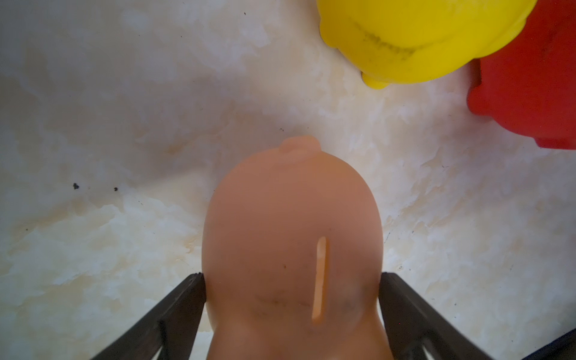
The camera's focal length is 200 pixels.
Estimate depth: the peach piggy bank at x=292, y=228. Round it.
8 centimetres

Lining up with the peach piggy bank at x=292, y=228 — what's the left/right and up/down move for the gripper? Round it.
right 0 centimetres, then up 3 centimetres

